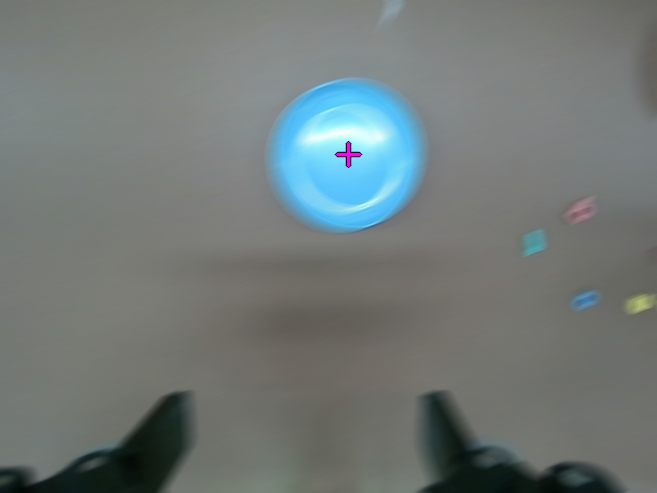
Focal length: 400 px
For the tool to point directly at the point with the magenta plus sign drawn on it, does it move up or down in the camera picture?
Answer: up
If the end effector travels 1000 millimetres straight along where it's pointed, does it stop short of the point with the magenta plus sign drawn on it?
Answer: no
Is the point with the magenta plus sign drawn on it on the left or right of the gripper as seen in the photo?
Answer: right
